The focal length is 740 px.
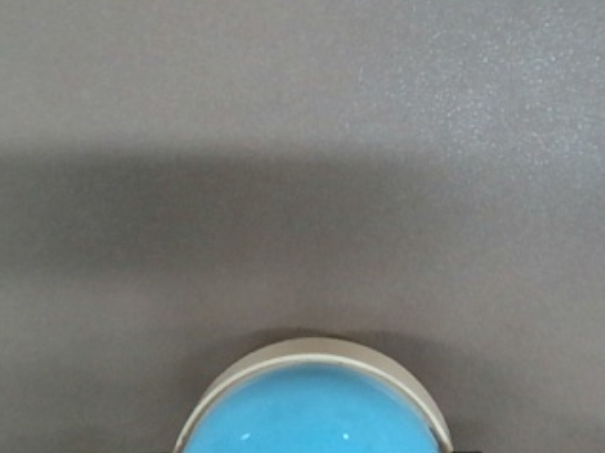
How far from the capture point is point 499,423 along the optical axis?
179 mm

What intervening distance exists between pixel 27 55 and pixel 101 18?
2.0cm

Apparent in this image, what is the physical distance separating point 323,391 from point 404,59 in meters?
0.08

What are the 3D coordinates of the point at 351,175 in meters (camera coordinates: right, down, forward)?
(0.012, -0.012, 0.176)

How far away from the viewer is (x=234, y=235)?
179mm

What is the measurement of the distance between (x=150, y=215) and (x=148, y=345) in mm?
32

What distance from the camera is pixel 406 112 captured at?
0.17m

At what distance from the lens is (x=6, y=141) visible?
0.18 m

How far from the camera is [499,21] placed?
0.17 metres

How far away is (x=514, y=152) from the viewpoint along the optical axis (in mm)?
172

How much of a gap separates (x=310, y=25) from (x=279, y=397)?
85 millimetres

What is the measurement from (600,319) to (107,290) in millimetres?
121

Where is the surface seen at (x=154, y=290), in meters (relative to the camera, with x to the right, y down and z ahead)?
(-0.036, 0.016, 0.182)

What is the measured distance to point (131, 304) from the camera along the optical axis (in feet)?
0.60

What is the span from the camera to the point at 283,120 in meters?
0.17

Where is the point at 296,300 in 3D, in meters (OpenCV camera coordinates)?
(-0.001, 0.018, 0.180)

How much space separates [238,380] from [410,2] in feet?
0.31

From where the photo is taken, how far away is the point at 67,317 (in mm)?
184
